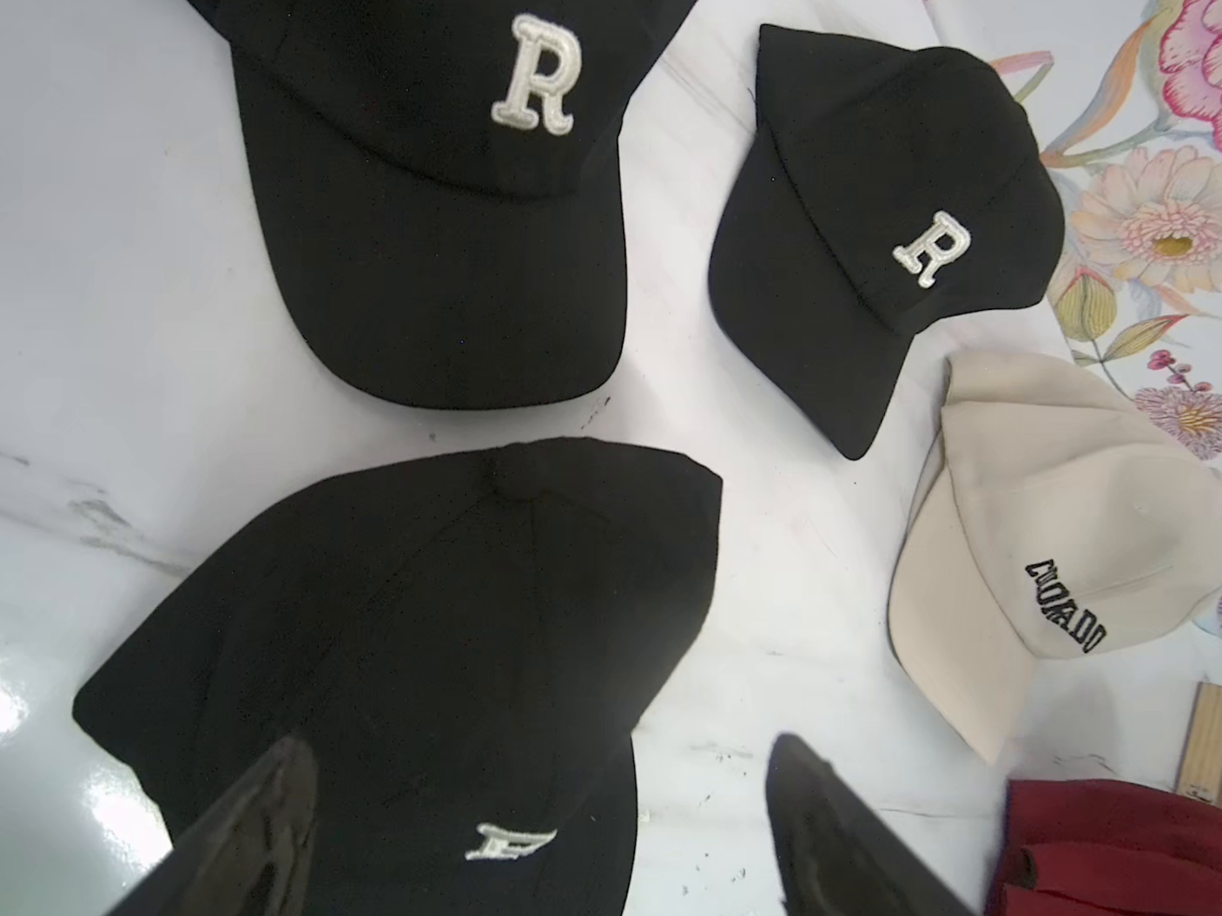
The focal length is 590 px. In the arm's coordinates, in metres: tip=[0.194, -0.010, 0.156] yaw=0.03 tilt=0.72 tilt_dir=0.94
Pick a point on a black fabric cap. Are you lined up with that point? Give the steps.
Black fabric cap: at (444, 234)
Spot straight below the gripper: (432, 672)
Gap right in the image: about 0.023 m
Gap up in the image: about 0.133 m
Image right, in the arm's axes = (cos(yaw), sin(yaw)) = (cos(0.03), sin(0.03)) = (1.000, 0.030)
Image up, in the arm's axes = (-sin(yaw), cos(yaw)) = (-0.030, 1.000)
Move = gap right * image right + gap up * image up = 0.023 * (1.000, 0.030) + 0.133 * (-0.030, 1.000) = (0.019, 0.134) m
New position = tip + move = (0.194, -0.010) + (0.019, 0.134) = (0.213, 0.124) m
Length of the move = sqrt(0.019^2 + 0.134^2) = 0.135 m
Lined up (within 0.02 m)? 0.135 >= 0.02, so no
